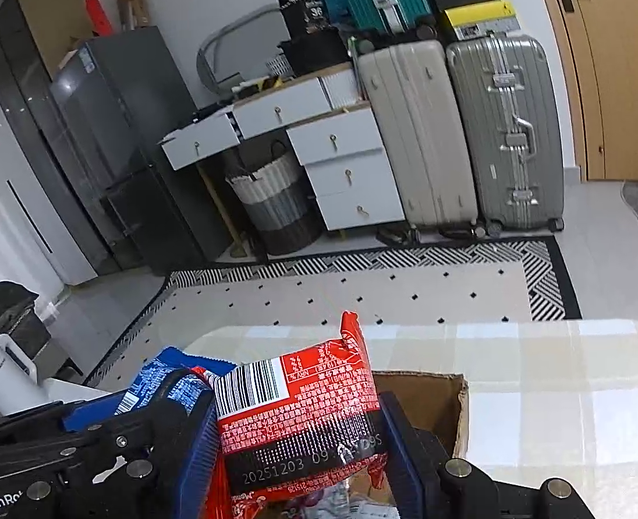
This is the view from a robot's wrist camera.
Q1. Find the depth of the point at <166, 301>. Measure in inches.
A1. It's about 78.6 inches away.

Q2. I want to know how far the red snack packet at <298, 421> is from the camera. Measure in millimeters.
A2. The camera is 100 millimeters from the red snack packet at <298, 421>.

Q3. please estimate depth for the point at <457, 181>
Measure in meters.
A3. Close to 1.365 meters.

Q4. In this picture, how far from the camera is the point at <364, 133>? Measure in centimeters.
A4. Its depth is about 138.6 centimeters.

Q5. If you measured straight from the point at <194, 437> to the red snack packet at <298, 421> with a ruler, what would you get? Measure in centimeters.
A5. Looks like 3.3 centimeters.

